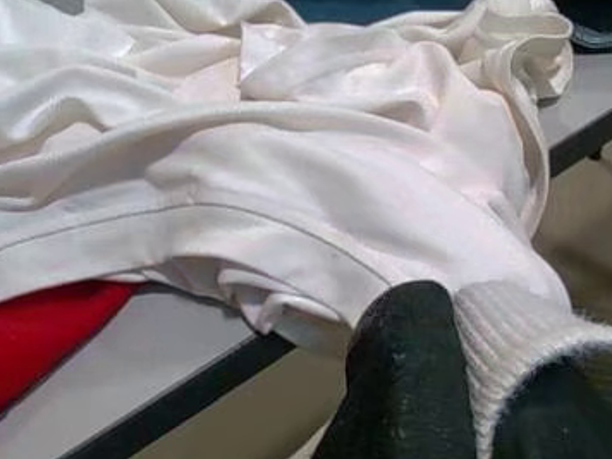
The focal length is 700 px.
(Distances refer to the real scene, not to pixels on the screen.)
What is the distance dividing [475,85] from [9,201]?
19.8 cm

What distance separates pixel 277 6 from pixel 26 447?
24.2cm

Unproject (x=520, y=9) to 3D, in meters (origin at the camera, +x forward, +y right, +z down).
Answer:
(0.330, 0.104, -0.107)

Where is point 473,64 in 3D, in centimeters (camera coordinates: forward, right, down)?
(31.3, 7.7, -7.6)

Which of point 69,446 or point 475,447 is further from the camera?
point 69,446

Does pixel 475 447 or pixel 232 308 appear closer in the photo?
pixel 475 447

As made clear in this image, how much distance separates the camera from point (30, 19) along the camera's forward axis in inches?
13.52

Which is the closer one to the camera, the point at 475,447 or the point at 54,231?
the point at 475,447

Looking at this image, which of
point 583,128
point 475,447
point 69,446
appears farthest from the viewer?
point 583,128

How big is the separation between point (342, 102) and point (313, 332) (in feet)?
0.297

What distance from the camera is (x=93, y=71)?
0.292m

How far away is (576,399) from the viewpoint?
0.062 m

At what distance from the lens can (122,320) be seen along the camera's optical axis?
271 mm

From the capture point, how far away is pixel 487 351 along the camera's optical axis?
0.069m

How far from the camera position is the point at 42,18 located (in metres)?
0.348

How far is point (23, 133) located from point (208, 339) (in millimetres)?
106

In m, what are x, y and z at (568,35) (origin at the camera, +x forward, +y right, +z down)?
(0.300, 0.117, -0.087)

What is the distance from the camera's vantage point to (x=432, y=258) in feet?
0.750

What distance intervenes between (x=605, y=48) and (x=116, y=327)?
0.285 m

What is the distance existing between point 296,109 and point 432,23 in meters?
0.130

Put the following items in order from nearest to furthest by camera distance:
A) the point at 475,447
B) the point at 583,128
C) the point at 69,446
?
the point at 475,447
the point at 69,446
the point at 583,128

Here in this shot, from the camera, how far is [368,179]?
0.245 metres

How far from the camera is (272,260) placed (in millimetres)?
242
